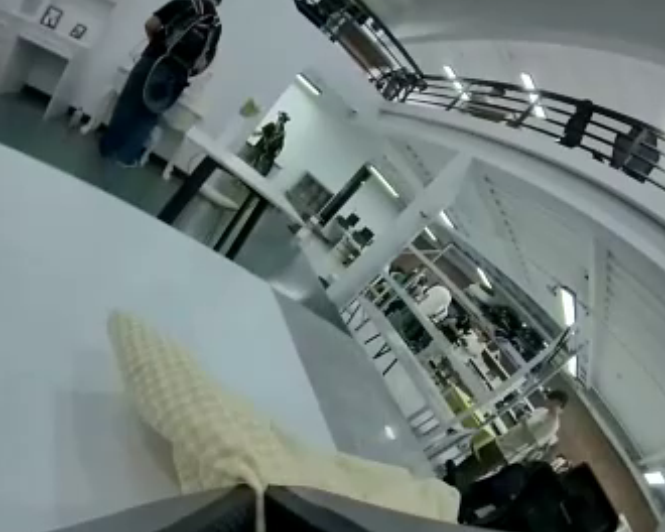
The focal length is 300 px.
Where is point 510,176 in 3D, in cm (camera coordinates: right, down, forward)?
(184.1, -96.1, 312.1)

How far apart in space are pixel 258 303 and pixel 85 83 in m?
3.487

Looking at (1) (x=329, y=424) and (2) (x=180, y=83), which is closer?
(1) (x=329, y=424)

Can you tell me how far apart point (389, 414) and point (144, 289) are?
18.48 inches

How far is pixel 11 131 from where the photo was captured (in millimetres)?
1483

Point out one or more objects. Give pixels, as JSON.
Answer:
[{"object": "pants", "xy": [196, 418]}]

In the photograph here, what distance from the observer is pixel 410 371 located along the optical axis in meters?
2.851

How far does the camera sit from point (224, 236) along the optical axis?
1961mm

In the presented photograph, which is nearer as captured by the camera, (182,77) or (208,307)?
(208,307)

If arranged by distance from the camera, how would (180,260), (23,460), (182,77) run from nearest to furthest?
(23,460), (180,260), (182,77)

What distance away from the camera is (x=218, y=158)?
4.273ft

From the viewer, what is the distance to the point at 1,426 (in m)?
0.084

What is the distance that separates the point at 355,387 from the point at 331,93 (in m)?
6.308

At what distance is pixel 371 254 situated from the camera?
147.39 inches

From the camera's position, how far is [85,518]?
8.6cm

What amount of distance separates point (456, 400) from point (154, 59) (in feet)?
14.174

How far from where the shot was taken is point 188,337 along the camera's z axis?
279 millimetres

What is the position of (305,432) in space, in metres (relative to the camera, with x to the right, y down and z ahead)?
(-0.024, 0.182, 0.303)
